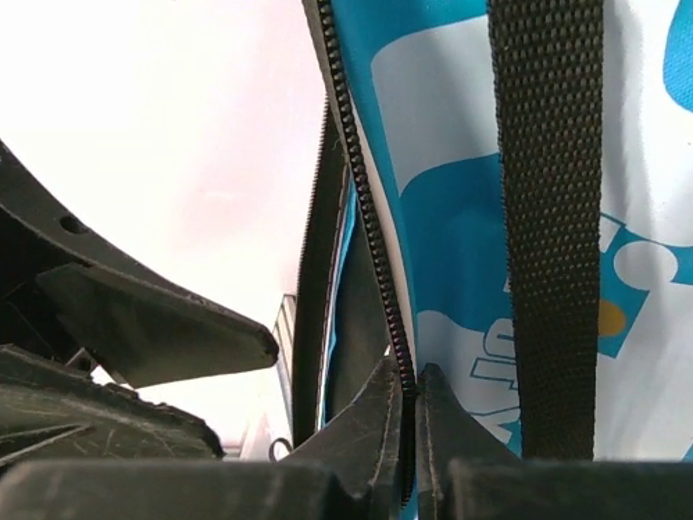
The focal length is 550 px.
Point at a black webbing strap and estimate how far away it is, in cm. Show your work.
Pixel: (546, 188)
Endpoints: (506, 215), (599, 215)
Size in the image = 599 - 506 = 93 px
Physical size ≈ 2.5 cm
Depth = focal length × physical size / size in the image = 550 × 2.5 / 93 = 14.8 cm
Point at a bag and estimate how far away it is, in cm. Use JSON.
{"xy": [690, 267], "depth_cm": 16.3}
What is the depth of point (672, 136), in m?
0.142
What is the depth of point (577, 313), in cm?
15.4
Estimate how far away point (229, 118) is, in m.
0.536
